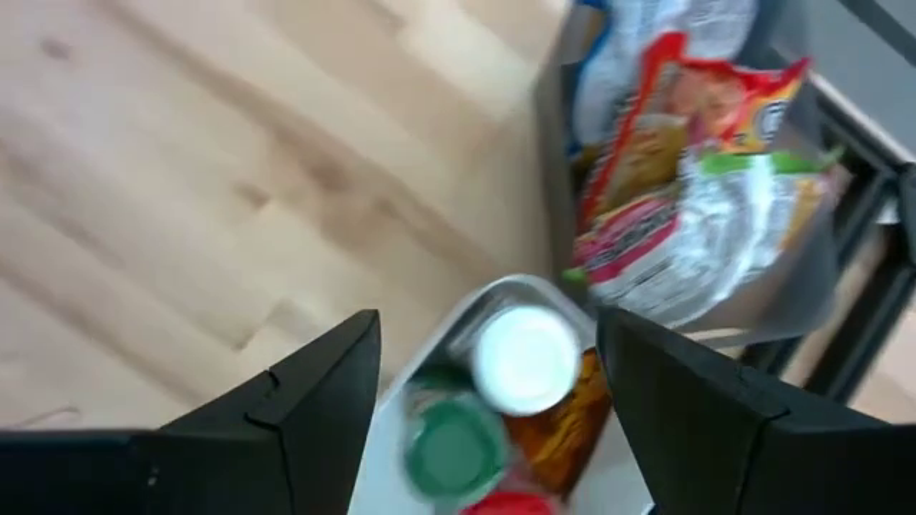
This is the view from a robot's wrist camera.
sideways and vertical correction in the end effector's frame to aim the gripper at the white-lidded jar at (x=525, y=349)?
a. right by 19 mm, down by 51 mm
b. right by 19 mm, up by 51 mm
a. right by 19 mm, down by 51 mm
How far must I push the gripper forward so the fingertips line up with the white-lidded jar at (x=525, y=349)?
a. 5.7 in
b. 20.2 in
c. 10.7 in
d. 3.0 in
d. 3.0 in
